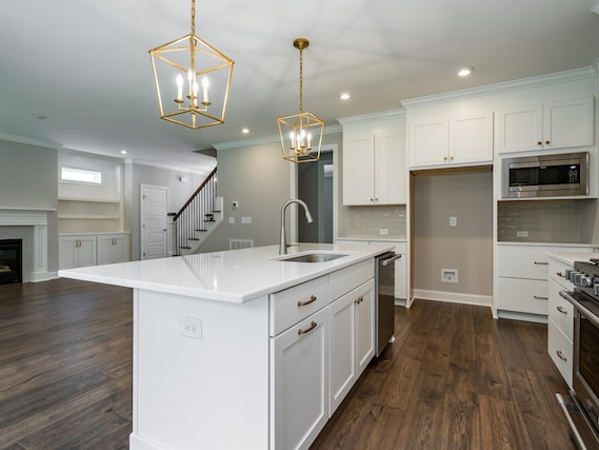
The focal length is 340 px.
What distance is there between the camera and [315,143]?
558cm

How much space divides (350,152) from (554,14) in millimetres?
2651

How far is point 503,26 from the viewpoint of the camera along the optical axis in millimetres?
2620

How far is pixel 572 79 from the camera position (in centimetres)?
340

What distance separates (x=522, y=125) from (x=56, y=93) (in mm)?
5214

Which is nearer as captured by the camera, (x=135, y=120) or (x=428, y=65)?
(x=428, y=65)

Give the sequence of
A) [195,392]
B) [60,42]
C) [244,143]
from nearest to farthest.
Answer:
[195,392] < [60,42] < [244,143]

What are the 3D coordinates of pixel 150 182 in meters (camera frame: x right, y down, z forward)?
(-3.75, -1.06, 8.33)

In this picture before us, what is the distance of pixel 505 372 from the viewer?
8.05ft

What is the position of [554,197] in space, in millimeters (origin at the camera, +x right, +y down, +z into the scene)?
(2575, -277, 3439)

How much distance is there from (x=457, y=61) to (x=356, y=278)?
2426mm

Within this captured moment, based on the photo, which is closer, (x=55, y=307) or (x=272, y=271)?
(x=272, y=271)

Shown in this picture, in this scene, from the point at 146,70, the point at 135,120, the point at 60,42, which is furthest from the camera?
the point at 135,120

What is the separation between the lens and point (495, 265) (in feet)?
12.2

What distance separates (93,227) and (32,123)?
3100 millimetres

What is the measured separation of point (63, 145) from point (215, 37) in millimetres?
5380

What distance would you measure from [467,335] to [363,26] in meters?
2.88

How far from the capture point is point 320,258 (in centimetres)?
260

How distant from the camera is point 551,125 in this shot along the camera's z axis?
11.4ft

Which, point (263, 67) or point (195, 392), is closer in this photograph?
point (195, 392)

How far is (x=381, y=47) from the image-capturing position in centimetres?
292

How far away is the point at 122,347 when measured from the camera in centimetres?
285

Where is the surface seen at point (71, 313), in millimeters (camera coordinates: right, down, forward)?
(-2680, 1036, 3887)
